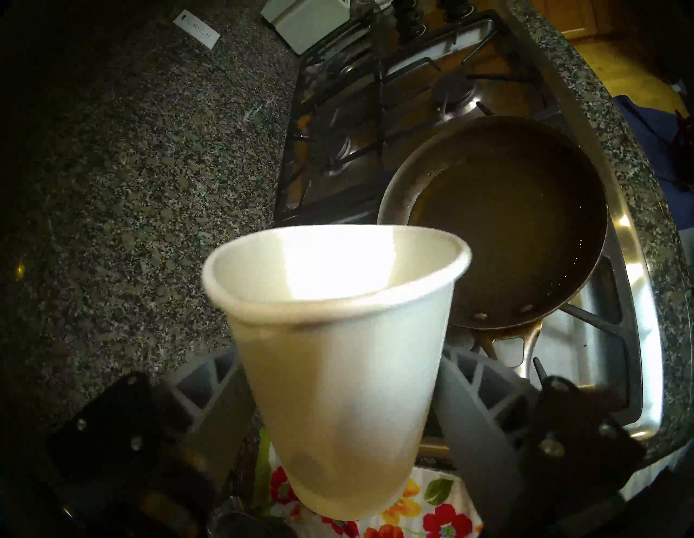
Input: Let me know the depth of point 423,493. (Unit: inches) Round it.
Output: approximately 10 inches
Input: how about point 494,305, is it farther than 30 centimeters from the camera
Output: no
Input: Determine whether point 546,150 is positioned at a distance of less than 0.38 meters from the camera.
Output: yes
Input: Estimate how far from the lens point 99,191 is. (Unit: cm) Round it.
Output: approximately 32 centimeters
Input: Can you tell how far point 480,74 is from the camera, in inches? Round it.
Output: approximately 13 inches
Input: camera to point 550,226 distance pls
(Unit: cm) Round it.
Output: approximately 22 centimeters
